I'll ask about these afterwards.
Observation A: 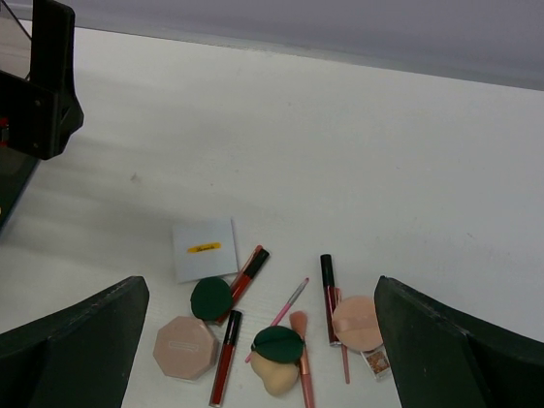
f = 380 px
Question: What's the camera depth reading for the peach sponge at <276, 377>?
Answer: approx. 0.380 meters

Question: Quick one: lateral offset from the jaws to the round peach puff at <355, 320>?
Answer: right 0.102 meters

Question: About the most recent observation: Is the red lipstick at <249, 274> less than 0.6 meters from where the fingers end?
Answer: yep

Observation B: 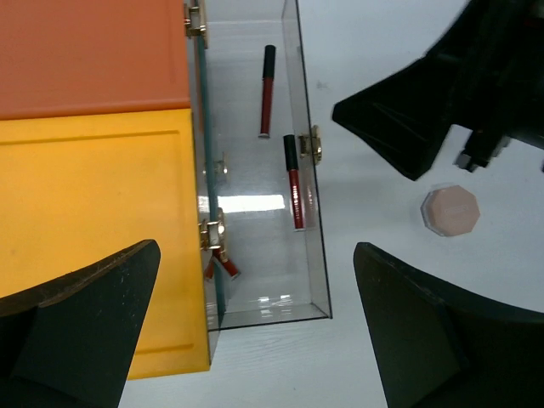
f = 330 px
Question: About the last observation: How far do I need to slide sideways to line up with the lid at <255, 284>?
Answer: left 0.012 meters

